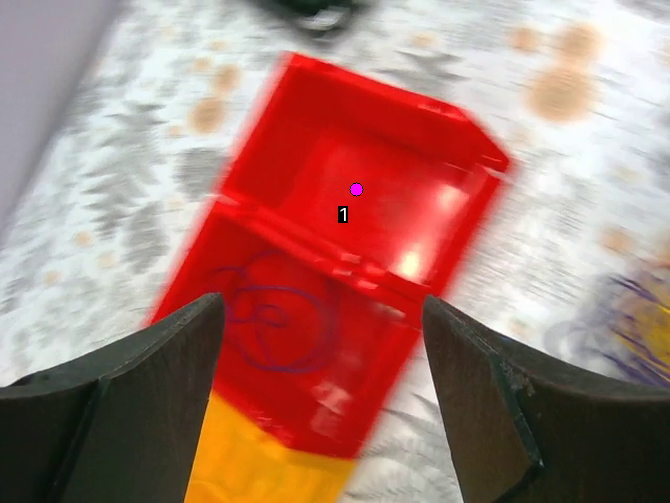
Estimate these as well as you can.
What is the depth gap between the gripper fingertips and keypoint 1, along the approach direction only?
0.185 m
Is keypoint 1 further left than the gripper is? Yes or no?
no
